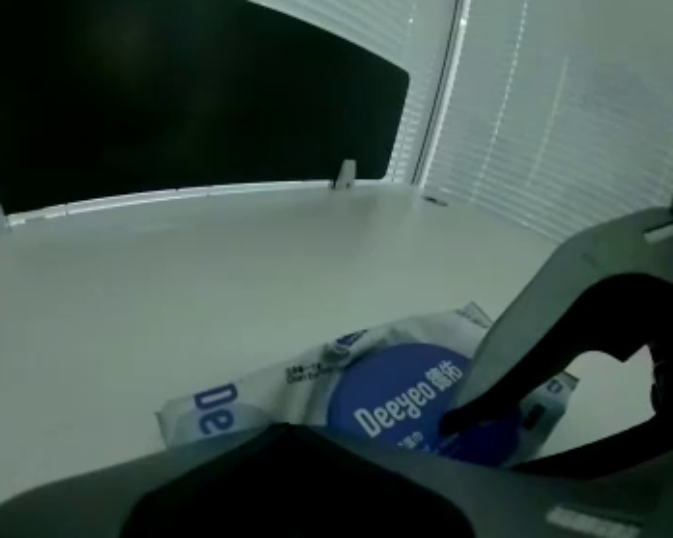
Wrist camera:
- What's the range from the camera to the spot at pixel column 432, row 105 in mm? Answer in JSON.
- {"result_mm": 709}
- which is nearer, the spot at pixel column 313, row 222 or the spot at pixel column 135, row 357
Answer in JSON.
- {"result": "spot at pixel column 135, row 357"}
- Between the spot at pixel column 186, row 74 and the spot at pixel column 498, row 189, what's closest to the camera? Answer in JSON.
- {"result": "spot at pixel column 186, row 74"}
- Along the viewing direction, how far away is the spot at pixel column 178, row 243 in mm? Answer in JSON.
- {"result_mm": 243}
